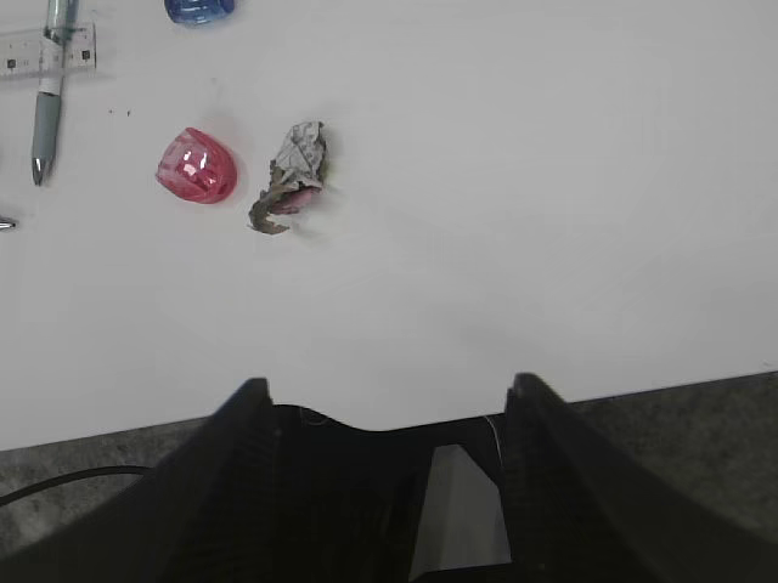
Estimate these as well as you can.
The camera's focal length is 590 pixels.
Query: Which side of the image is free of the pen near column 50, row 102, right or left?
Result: right
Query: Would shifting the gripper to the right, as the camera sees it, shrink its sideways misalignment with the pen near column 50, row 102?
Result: no
